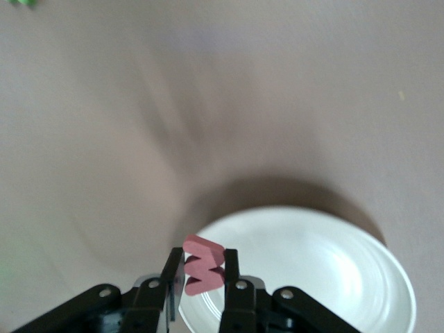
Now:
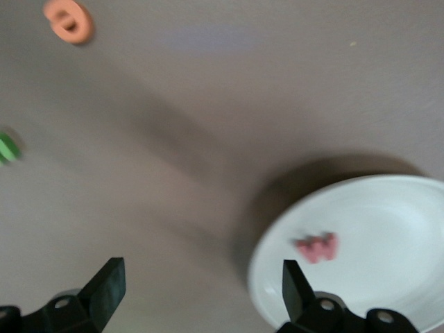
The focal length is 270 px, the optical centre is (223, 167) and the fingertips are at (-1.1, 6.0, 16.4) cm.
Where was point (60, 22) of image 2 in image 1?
out of view
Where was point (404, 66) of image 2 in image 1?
[432, 142]
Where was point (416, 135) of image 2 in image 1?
[401, 211]
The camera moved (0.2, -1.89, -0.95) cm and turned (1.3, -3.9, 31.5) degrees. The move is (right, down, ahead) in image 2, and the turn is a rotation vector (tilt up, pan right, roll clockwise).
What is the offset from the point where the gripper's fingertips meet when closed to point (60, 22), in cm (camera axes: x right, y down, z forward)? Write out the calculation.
In image 1: out of view, so can't triangulate
Depth by eye ≈ 17.5 cm
Right of the camera ≈ -10.8 cm
Down from the camera ≈ -9.6 cm
From the fingertips = (right, down, depth) − fingertips = (-10.8, -9.6, 17.5) − (-1.1, 6.0, 16.4) = (-9.7, -15.6, 1.1) cm
Would the fingertips close on that exact spot? no
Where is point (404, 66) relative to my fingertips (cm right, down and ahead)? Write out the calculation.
In image 1: (432, 142)
Lens distortion: small
With the camera's turn undone = (432, 142) rotated by (-1.3, 3.9, -31.5) degrees = (415, 31)
Shift in y = 31 − 66 = -35 px
Pixels from centre = 31 − 167 = -136 px
Depth = (focal length × move down − pixels from centre × move ahead) ÷ shift = (270 × (-1.89) − (-136) × (-0.95)) ÷ (-35) = (-510.3 − 129.2) ÷ (-35) = -639.5 ÷ (-35) = 18.3 cm
Right of the camera ≈ 12.4 cm
Down from the camera ≈ -7.0 cm
From the fingertips = (right, down, depth) − fingertips = (12.4, -7.0, 18.3) − (-1.1, 6.0, 16.4) = (13.5, -13.0, 1.9) cm
Would the fingertips close on that exact spot? no
